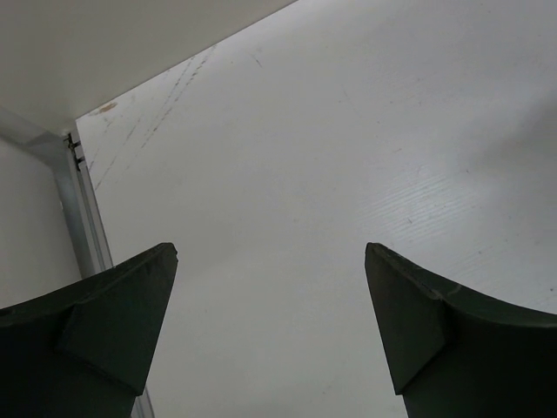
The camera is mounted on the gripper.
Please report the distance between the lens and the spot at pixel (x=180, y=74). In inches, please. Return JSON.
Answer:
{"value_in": 19.7}
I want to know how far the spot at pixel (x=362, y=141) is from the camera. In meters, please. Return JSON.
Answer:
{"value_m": 0.422}
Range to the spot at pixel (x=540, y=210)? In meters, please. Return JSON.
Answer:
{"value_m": 0.364}
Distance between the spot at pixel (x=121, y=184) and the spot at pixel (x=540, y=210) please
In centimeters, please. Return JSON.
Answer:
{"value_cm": 52.1}
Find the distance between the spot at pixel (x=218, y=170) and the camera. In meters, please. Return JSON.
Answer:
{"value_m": 0.455}
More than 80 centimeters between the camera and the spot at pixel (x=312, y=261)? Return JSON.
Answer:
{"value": false}
